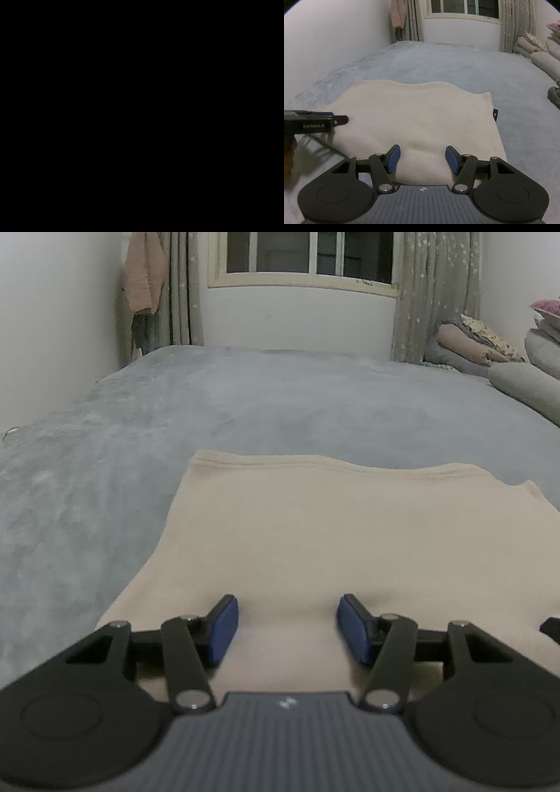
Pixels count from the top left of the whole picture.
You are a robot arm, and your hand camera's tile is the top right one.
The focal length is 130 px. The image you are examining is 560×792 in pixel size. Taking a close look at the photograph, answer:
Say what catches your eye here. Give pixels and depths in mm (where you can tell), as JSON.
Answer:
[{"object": "small black tag", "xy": [495, 114]}, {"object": "cream garment", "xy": [415, 117], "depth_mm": 197}]

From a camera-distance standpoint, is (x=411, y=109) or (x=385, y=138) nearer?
(x=385, y=138)

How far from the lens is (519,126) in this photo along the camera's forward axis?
18.5 cm

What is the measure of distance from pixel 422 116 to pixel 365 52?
1.80 metres

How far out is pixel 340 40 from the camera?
3.406 ft

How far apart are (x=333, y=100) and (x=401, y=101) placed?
0.725 feet

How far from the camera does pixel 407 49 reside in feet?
2.80

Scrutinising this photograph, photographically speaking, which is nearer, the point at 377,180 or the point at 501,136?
the point at 377,180

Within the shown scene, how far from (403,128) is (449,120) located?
0.07 meters

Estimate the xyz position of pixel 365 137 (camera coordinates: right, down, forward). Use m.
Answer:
(-0.070, 0.023, 0.145)

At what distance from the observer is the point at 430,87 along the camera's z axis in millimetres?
267

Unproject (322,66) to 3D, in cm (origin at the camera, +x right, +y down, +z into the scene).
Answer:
(-104.8, -55.5, 93.9)

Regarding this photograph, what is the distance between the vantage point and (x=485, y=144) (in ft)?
0.43

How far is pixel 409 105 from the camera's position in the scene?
0.730 ft

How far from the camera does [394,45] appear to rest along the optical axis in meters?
1.08

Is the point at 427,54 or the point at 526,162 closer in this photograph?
the point at 526,162

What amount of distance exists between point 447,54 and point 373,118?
23.66 inches

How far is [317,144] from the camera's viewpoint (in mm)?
165
